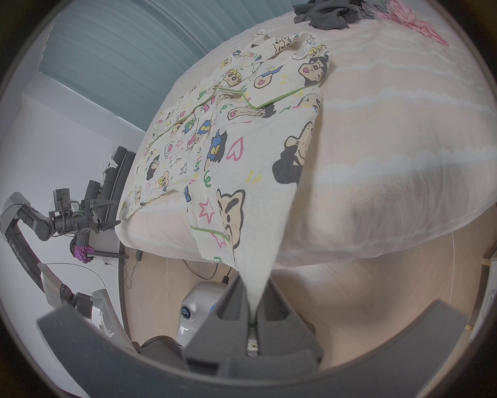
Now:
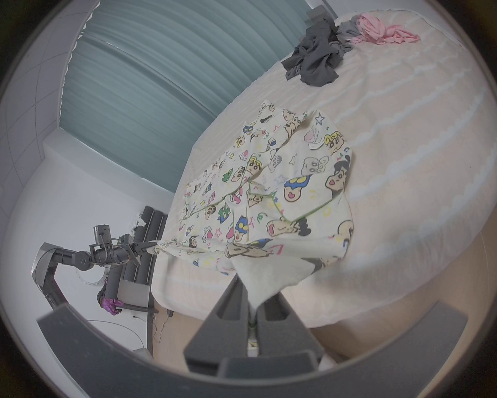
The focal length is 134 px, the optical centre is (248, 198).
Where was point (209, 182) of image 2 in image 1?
[183, 105]
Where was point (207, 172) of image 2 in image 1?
[183, 98]
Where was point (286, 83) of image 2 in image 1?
[292, 25]
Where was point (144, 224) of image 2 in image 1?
[115, 165]
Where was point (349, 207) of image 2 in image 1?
[330, 111]
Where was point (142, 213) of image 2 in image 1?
[115, 154]
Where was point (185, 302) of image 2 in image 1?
[138, 231]
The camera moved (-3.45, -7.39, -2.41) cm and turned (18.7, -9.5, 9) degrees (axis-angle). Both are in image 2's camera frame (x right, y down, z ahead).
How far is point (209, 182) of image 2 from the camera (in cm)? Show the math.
Match in image 1: (183, 105)
Lens distortion: too large to triangulate
Depth ≈ 47.9 cm
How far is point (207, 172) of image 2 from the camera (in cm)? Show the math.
Match in image 1: (183, 98)
Lens distortion: too large to triangulate
Depth ≈ 54.9 cm
